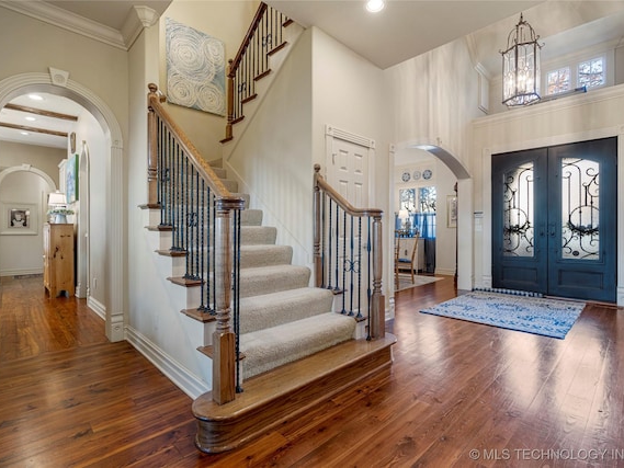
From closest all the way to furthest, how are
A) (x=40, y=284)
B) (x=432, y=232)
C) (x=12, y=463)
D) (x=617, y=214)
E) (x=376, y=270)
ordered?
(x=12, y=463) < (x=376, y=270) < (x=617, y=214) < (x=40, y=284) < (x=432, y=232)

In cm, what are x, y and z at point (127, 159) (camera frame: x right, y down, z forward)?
(-186, -76, 340)

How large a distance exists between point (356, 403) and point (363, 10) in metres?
3.16

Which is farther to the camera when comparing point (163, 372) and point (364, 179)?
point (364, 179)

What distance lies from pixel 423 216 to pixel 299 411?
26.5 feet

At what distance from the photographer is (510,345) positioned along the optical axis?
319 cm

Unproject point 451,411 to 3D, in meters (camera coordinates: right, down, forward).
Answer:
(0.87, 1.11, 2.06)

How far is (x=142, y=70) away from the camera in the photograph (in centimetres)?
315

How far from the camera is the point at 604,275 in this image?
501 centimetres

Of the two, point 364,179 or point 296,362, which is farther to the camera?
point 364,179

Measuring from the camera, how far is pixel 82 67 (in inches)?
124

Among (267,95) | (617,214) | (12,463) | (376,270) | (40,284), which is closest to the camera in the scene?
(12,463)

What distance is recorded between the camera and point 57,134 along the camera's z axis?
702 cm

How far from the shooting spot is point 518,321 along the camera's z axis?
4.00 meters

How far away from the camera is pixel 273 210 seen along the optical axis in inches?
145

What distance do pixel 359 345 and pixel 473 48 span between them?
6165mm

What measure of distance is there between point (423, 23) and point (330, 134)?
130 centimetres

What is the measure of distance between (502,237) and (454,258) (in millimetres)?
2335

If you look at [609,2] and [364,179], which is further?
[609,2]

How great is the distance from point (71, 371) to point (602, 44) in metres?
8.89

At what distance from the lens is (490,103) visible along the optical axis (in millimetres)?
6895

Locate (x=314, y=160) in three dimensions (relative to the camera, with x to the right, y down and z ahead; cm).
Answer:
(3, -71, 321)

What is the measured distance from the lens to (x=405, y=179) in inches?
385
